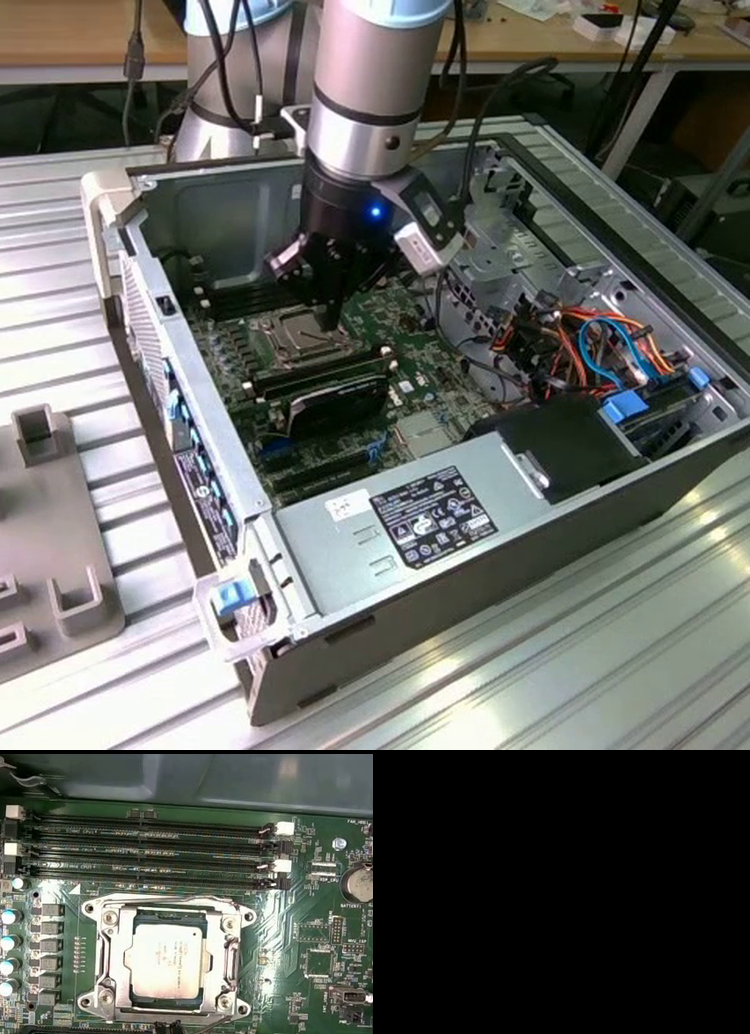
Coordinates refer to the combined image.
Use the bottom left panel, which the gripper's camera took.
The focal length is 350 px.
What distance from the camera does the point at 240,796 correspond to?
20.1cm

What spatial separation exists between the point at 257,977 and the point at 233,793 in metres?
0.109

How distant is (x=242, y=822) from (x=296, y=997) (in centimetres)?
11.2

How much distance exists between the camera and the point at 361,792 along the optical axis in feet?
0.621

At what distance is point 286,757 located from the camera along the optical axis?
0.152 metres

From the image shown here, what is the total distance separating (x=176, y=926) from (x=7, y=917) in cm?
9.8

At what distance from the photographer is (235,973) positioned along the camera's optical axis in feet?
0.682

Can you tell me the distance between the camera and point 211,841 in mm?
212

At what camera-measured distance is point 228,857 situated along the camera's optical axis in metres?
0.214

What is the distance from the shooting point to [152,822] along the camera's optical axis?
208mm

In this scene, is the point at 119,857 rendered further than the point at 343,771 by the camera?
Yes

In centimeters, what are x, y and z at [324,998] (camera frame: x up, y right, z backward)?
(-6.5, 8.5, -22.0)

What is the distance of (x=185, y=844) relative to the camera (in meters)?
0.210

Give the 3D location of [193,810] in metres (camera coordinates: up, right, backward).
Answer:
(0.050, 0.004, -0.213)

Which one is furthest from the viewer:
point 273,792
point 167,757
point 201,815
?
point 201,815

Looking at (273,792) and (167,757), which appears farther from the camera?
(273,792)

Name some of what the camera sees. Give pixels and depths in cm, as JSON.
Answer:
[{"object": "socket-seated cpu", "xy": [168, 958], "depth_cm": 20.1}]

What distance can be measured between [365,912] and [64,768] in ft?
0.636
